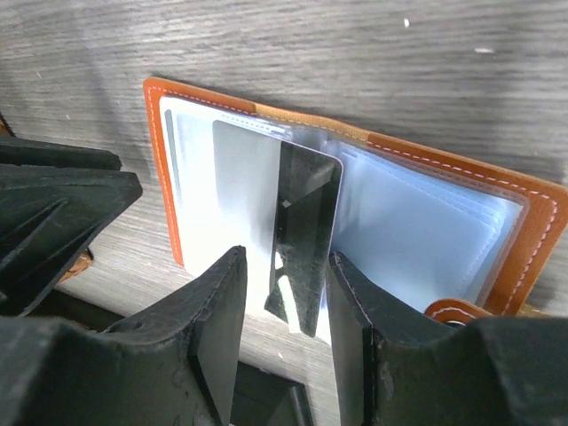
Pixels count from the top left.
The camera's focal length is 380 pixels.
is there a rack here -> No.
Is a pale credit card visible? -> Yes.
